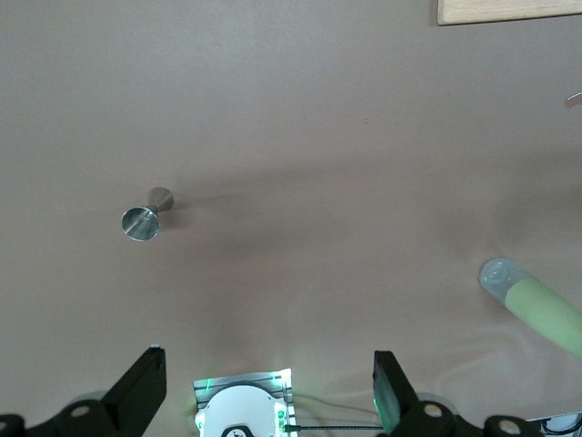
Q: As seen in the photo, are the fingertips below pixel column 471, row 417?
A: no
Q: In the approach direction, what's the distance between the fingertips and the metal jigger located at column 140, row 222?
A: 12 in
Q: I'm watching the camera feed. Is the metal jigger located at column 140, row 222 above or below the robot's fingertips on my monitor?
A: above
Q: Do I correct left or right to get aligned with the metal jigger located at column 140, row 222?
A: left
